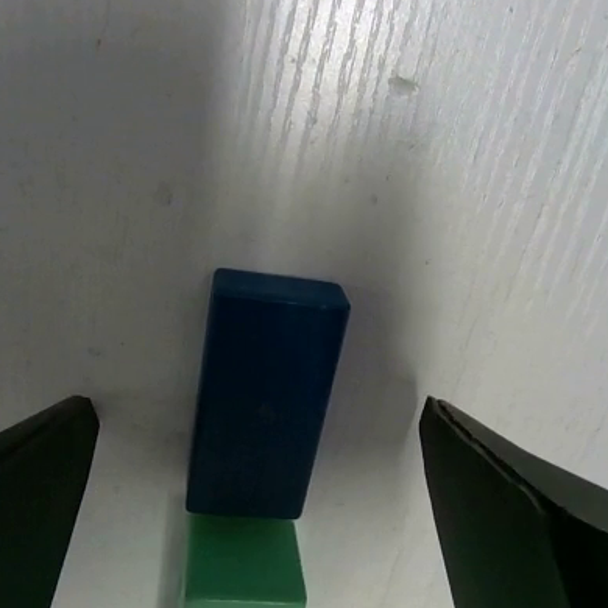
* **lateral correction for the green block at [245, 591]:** left by 0.1 in
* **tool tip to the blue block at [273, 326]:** 1.1 in
